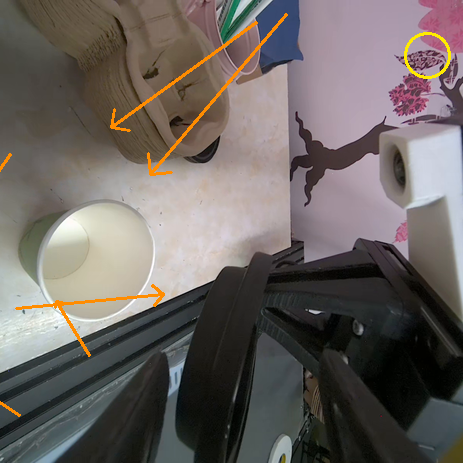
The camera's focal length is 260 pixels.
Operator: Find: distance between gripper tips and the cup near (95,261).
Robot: approximately 24.3 centimetres
